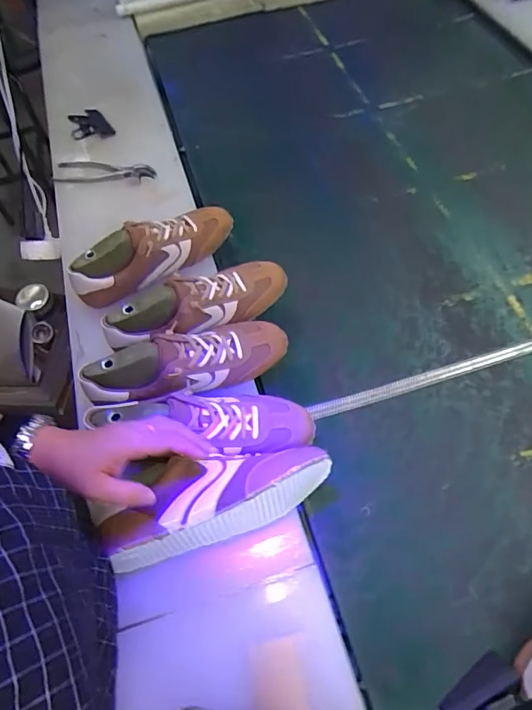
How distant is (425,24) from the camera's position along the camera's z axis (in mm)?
1155

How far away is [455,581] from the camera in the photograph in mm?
558

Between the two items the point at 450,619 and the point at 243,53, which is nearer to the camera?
the point at 450,619

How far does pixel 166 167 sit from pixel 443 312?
1.910 feet

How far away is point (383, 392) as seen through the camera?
0.689 metres

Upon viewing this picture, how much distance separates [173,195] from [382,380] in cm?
53.2

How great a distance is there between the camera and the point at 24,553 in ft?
0.891

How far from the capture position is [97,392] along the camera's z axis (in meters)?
0.587

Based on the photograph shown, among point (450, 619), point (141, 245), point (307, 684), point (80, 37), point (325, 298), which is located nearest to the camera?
point (307, 684)

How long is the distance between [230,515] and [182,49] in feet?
4.246

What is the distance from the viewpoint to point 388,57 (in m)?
1.165

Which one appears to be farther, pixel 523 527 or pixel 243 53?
pixel 243 53

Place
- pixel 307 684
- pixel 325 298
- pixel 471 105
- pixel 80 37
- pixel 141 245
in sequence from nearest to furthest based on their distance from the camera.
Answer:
pixel 307 684, pixel 141 245, pixel 325 298, pixel 471 105, pixel 80 37

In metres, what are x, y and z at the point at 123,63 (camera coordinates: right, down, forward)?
(-0.358, -0.731, 1.170)

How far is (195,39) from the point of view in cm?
124.7

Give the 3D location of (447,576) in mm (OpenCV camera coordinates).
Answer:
(219, 266, 562)

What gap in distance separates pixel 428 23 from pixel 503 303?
829 mm

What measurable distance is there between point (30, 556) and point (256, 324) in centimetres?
43.1

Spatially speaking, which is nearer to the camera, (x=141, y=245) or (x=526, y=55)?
(x=141, y=245)

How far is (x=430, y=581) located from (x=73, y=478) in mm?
427

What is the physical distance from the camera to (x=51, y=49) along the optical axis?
3.898 feet

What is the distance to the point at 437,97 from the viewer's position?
3.789 ft

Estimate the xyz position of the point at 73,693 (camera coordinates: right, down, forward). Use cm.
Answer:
(-10.1, 17.8, 24.5)
